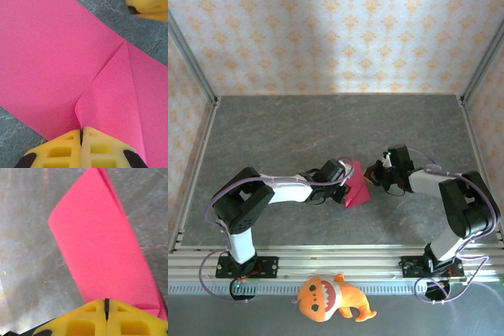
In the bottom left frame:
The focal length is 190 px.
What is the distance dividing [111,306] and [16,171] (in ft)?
0.77

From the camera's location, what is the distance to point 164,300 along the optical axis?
105 millimetres

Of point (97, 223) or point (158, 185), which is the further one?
point (97, 223)

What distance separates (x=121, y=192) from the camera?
0.359ft

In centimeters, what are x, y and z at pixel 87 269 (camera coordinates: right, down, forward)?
(0.4, 1.6, 16.8)

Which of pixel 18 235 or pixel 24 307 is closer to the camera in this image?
pixel 18 235

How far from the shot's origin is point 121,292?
0.448 feet

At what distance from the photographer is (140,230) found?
106 mm

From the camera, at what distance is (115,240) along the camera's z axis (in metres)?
0.13

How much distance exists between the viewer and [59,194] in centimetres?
17.3

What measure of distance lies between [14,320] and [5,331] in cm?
11.4

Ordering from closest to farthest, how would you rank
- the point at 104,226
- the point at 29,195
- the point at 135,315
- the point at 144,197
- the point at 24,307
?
the point at 135,315 < the point at 144,197 < the point at 104,226 < the point at 29,195 < the point at 24,307

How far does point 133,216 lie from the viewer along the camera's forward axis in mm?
107

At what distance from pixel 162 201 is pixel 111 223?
1.66 inches

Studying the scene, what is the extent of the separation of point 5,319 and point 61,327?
0.74 m

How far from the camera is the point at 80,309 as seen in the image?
82 mm

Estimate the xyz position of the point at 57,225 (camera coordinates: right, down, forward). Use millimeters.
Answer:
(-27, -27, 194)

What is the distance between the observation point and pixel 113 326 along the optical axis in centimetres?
6.7

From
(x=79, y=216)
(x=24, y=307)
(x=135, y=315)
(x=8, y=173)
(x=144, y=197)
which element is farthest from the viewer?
(x=24, y=307)

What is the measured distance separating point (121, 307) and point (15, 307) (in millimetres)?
532

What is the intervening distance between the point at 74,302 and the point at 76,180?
0.13 metres

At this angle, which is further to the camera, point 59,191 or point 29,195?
point 29,195

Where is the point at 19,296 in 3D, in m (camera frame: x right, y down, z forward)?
(-0.146, 0.101, 0.460)
